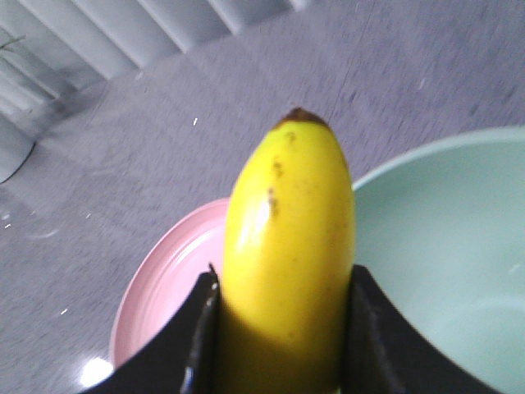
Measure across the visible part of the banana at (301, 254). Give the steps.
Physical size ~ 3.0 cm
Edges: (225, 248), (352, 259)
Apparent size = sqrt((352 - 225)**2 + (259 - 248)**2) = 127 px
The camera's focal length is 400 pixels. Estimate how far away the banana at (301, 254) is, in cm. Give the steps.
Depth = focal length * physical size / apparent size = 400 * 3.0 / 127 = 9.4 cm
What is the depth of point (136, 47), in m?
0.86
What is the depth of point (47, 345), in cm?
49.1
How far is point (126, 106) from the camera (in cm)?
82.4
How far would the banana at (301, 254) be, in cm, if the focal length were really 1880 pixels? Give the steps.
Depth = focal length * physical size / apparent size = 1880 * 3.0 / 127 = 44.4 cm
